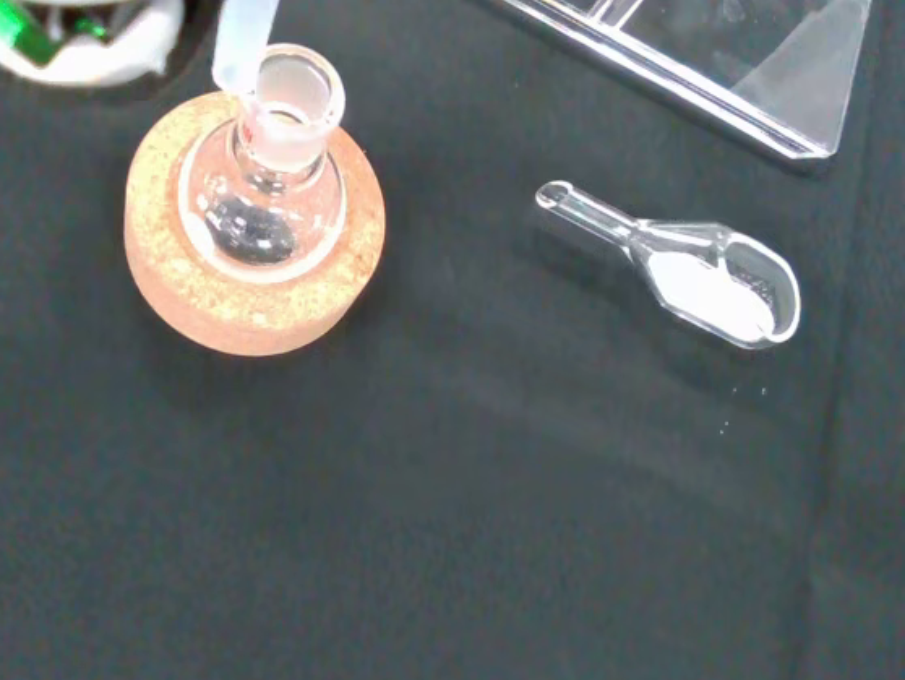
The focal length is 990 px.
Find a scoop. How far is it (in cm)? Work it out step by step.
Pixel: (686, 288)
Opposite edges: (537, 193), (800, 318)
Apparent size = √((800 − 537)² + (318 − 193)²) = 291 px
Real size ≈ 10.8 cm
Depth = focal length × real size ÷ apparent size = 990 × 10.8 ÷ 291 = 36.7 cm
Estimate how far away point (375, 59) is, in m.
0.361
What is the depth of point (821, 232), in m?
0.402
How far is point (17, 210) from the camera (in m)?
0.309
